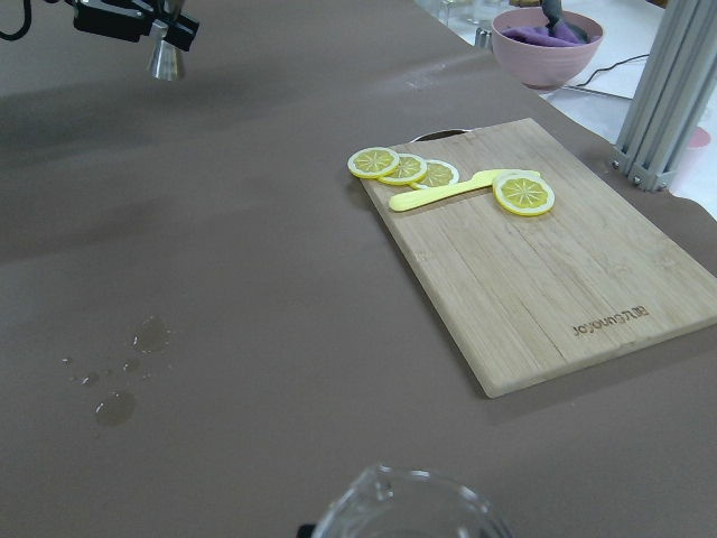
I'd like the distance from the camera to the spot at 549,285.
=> 17.6 inches
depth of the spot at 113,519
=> 13.0 inches
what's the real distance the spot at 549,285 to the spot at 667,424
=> 5.3 inches
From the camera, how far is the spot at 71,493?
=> 13.5 inches
